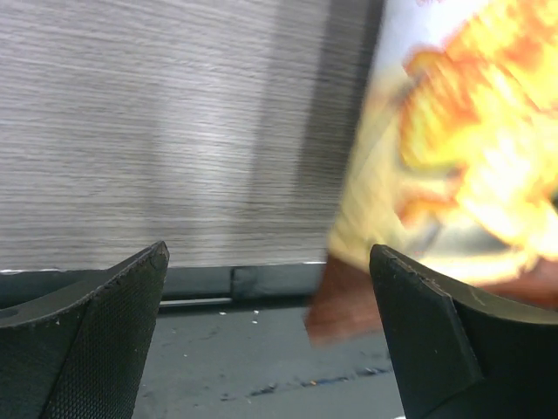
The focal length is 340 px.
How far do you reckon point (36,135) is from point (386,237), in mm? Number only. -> 177
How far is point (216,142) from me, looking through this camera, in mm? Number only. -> 199
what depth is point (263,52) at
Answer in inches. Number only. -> 7.9
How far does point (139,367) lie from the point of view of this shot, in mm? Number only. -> 118
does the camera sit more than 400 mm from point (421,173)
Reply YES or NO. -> NO.
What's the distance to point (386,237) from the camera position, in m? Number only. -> 0.160
